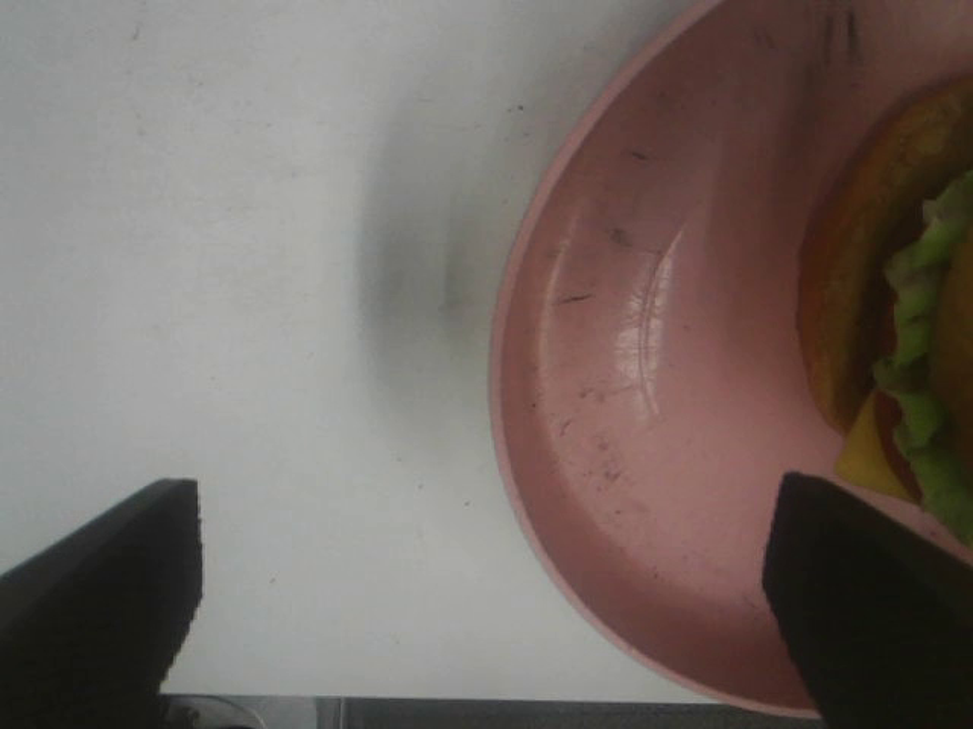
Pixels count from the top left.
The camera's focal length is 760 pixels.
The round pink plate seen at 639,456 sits 0.11 m from the gripper's fingertips.
